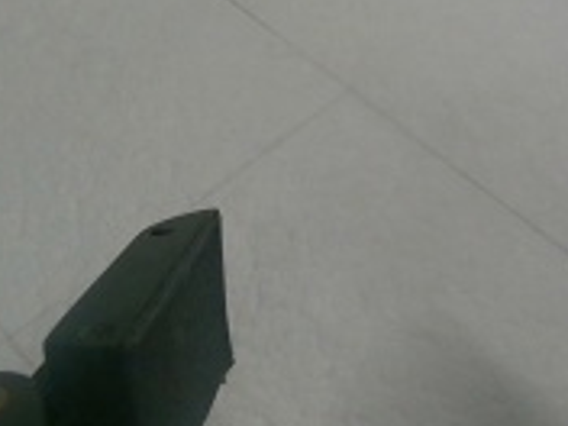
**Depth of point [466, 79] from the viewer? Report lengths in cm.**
It's 17.4 cm away.

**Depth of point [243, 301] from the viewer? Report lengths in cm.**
It's 14.5 cm away.

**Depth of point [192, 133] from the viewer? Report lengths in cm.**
It's 17.0 cm away.

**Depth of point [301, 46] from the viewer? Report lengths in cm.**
It's 18.3 cm away.

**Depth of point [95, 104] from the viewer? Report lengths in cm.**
It's 17.6 cm away.

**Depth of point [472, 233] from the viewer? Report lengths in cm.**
It's 15.0 cm away.

